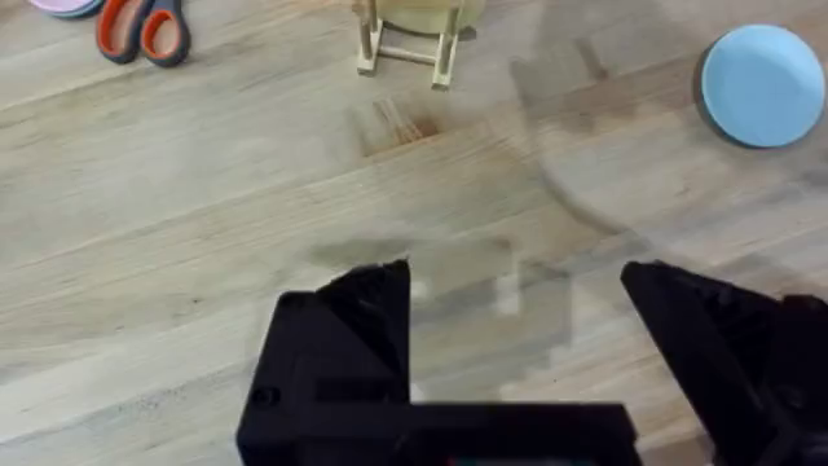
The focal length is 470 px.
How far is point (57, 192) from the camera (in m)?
0.411
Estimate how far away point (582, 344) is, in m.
0.417
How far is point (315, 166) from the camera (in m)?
0.420
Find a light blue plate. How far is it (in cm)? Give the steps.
Position in the image: (763, 77)
Endpoints: (763, 25), (763, 146)
Apparent size = 146 - 25 = 121 px
Physical size ≈ 11.3 cm
Distance = focal length * physical size / apparent size = 470 * 11.3 / 121 = 43.9 cm
